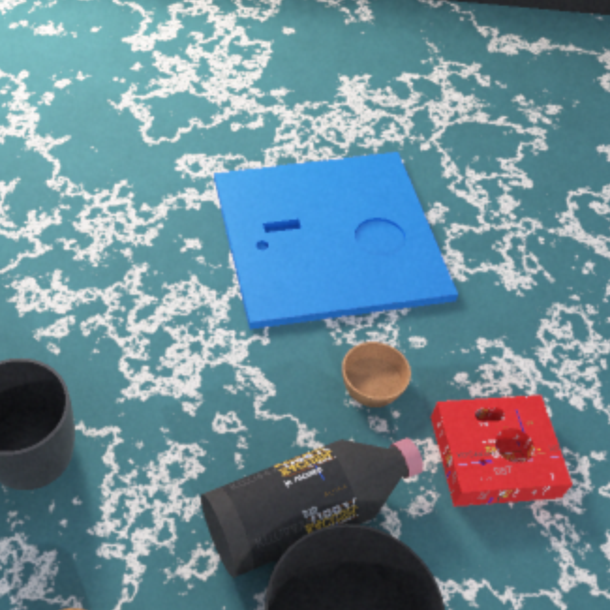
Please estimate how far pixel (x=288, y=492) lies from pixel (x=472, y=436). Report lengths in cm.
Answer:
~17.9 centimeters
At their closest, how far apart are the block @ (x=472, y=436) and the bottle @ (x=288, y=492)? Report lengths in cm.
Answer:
~2.9 centimeters
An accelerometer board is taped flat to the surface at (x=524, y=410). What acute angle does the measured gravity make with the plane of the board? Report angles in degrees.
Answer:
~90°
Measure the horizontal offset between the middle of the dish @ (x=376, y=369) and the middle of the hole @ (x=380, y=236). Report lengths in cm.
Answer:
~16.8 centimeters
